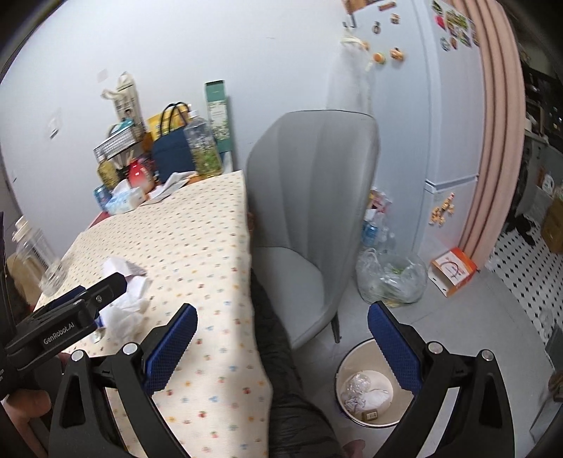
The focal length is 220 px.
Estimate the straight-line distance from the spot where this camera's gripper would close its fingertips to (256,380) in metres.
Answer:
0.137

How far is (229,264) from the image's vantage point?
1.038 feet

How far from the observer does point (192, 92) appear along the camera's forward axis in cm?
78.6

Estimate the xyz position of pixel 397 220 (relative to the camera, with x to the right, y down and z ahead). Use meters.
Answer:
(0.613, -0.110, 1.023)

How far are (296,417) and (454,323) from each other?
3.370 ft

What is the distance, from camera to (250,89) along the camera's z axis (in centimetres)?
84.2

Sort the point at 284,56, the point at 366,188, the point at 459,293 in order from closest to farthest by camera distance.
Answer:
the point at 366,188 → the point at 284,56 → the point at 459,293

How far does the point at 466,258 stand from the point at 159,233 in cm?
145.2

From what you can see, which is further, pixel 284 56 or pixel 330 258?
pixel 284 56

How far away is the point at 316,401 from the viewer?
69.0 centimetres

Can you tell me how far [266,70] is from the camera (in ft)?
2.601

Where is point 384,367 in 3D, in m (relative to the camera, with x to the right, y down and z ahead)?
(0.330, 0.404, 0.553)

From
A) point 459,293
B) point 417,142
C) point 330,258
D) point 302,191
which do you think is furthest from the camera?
point 459,293

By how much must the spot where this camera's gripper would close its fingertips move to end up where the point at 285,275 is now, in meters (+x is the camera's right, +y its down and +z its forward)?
(0.012, 0.069, 0.546)

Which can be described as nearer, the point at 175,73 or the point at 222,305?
the point at 222,305

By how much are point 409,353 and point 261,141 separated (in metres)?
0.711

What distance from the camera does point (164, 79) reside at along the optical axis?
704mm

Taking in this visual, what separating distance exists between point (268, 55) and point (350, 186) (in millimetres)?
872

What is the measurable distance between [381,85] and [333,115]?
1.775 ft

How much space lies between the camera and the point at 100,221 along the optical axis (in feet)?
2.089

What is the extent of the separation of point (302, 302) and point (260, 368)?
1.217 ft

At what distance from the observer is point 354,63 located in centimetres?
77.7

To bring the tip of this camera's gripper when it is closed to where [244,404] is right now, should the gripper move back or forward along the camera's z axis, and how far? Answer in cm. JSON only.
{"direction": "forward", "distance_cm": 3.7}

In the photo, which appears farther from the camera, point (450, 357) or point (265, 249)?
point (265, 249)

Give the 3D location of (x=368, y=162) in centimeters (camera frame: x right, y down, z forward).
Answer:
(16.9, -15.4, 37.8)

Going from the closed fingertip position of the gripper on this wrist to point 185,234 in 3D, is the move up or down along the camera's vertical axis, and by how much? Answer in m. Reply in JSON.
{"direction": "up", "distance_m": 0.052}

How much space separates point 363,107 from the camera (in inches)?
35.49
